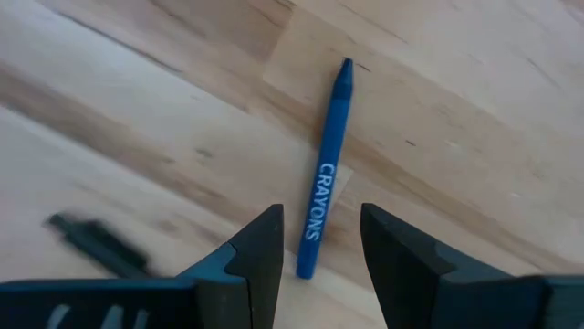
The camera is separated from the dark blue crayon at (x=325, y=164) by 0.11 meters.
Measured from the camera, pixel (x=177, y=17) is 0.11 meters away.
Measured point to point, pixel (x=259, y=111) and the dark blue crayon at (x=325, y=164) are 0.03 meters apart.
Pixel (x=489, y=196) sits 0.12 meters from the camera.
